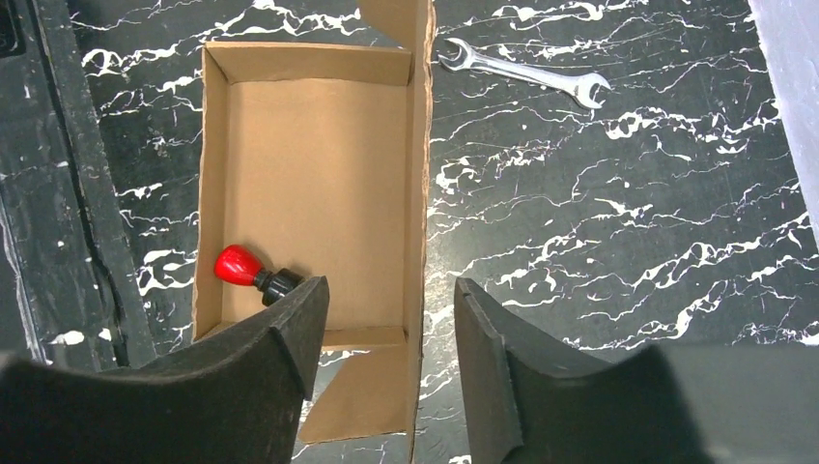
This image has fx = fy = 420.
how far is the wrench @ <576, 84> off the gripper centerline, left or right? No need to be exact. Approximately 186 mm right.
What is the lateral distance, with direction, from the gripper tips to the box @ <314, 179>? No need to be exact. It comes to 84 mm left.
